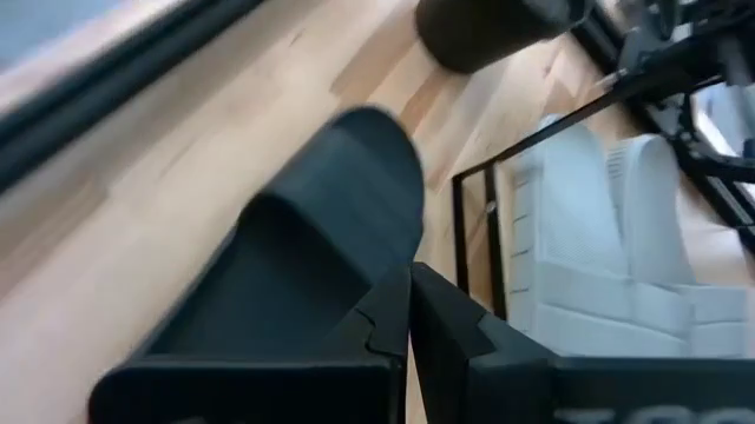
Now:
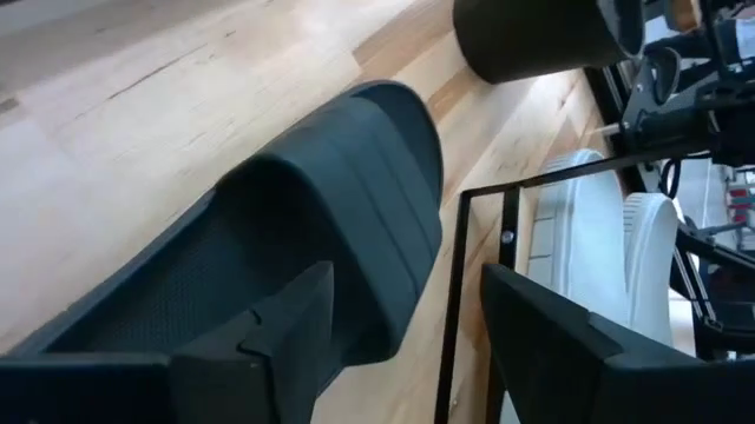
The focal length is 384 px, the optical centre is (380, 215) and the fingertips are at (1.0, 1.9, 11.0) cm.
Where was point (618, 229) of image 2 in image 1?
[601, 177]
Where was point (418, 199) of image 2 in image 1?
[394, 199]
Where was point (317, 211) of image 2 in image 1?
[309, 223]
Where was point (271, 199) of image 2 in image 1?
[278, 221]
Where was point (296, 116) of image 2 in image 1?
[292, 152]
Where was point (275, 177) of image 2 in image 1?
[273, 207]
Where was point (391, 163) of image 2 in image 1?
[362, 176]
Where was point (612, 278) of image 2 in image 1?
[599, 223]
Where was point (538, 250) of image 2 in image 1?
[520, 212]
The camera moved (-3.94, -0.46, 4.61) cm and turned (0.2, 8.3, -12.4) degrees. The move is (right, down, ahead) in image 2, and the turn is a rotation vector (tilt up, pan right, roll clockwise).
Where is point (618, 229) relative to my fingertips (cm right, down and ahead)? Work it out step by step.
Same point in image 1: (601, 177)
Lens distortion: small
Without the rotation = (601, 177) rotated by (-0.2, -8.3, 12.4) degrees = (535, 220)
Parallax in x = 535 - 618 = -83 px
Pixels from centre = 535 - 380 = 155 px
Depth = (focal length × move right - pixels from centre × move ahead) / parallax = (384 × (-3.94) - 155 × 4.61) / (-83) = (-1512.96 - 714.55) / (-83) = -2227.51 / (-83) = 26.8 cm
Right of the camera ≈ 16.9 cm
Down from the camera ≈ 1.0 cm
Offset = (right, down, depth) - fingertips = (16.9, 1.0, 26.8) - (1.0, 1.9, 11.0) = (15.9, -0.9, 15.8) cm
Would the fingertips close on that exact spot? no
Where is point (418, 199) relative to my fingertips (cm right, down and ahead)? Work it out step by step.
Same point in image 1: (394, 199)
Lens distortion: small
Without the rotation = (394, 199) rotated by (-0.2, -8.3, 12.4) degrees = (342, 198)
Parallax in x = 342 - 418 = -76 px
Pixels from centre = 342 - 380 = -38 px
Depth = (focal length × move right - pixels from centre × move ahead) / parallax = (384 × (-3.94) - (-38) × 4.61) / (-76) = (-1512.96 - (-175.18)) / (-76) = -1337.78 / (-76) = 17.6 cm
Right of the camera = (x - centre x) × depth / focal length = (418 - 380) × 17.6 / 384 = 1.7 cm
Down from the camera = (y - centre y) × depth / focal length = (199 - 215) × 17.6 / 384 = -0.7 cm
Offset = (right, down, depth) - fingertips = (1.7, -0.7, 17.6) - (1.0, 1.9, 11.0) = (0.7, -2.6, 6.6) cm
Would the fingertips close on that exact spot? no
